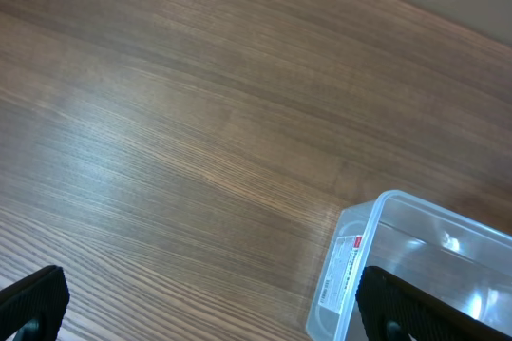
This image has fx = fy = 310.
Is the container at 399,234 on the left or right of the gripper as seen in the photo? Right
Please tell me the depth of the container at 399,234 as seen from the camera. Give it in mm. 398 millimetres
